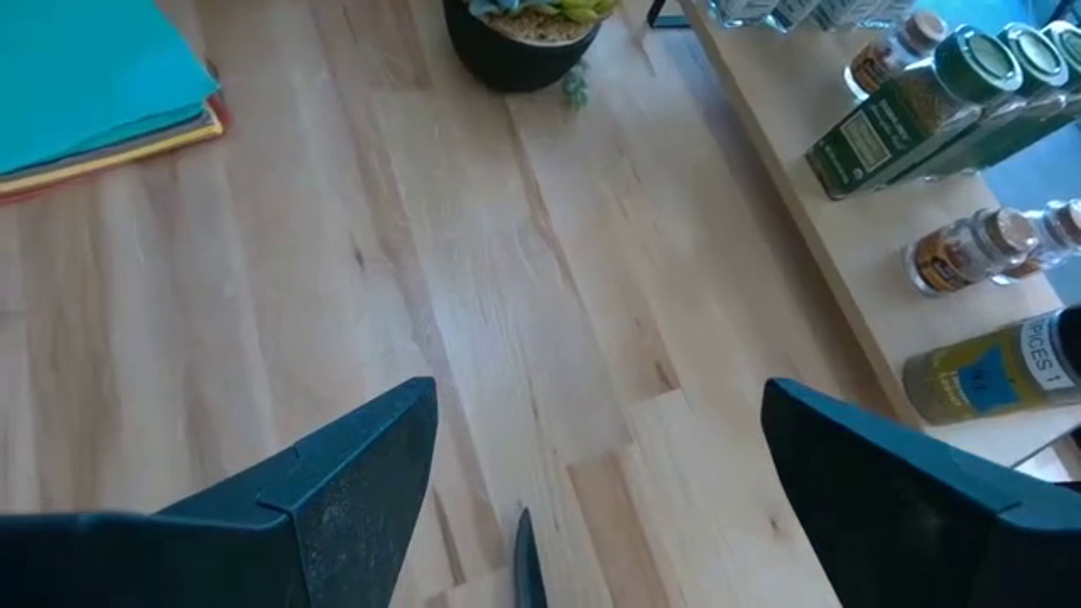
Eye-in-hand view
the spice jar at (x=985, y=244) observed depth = 0.323 meters
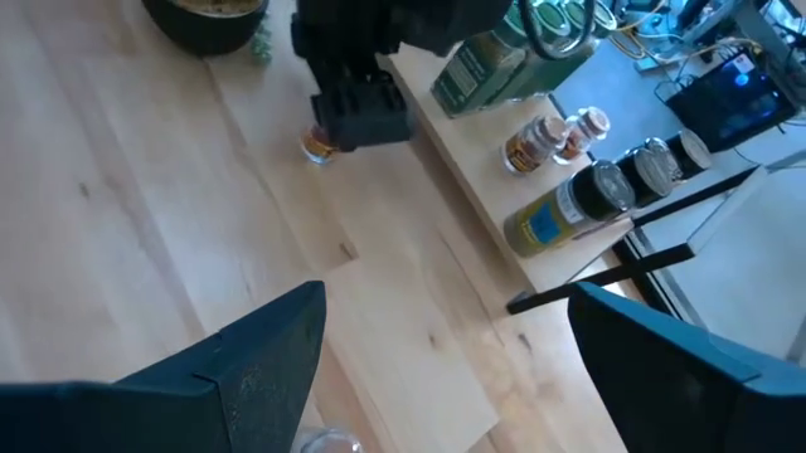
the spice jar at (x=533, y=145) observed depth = 0.386 meters
